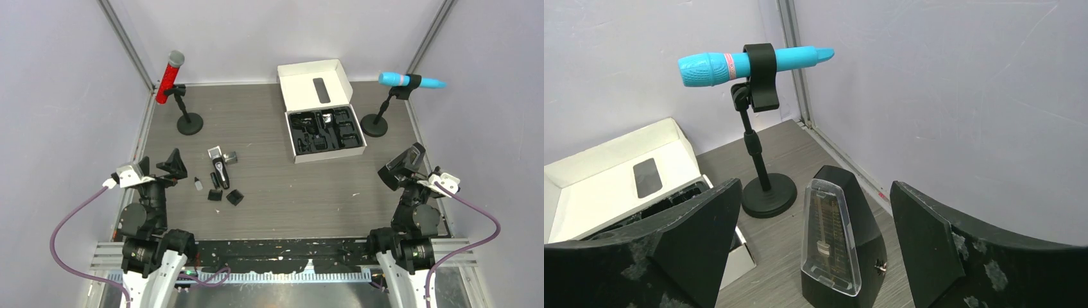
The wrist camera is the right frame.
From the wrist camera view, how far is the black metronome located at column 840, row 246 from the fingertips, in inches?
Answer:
About 6.2 in straight-line.
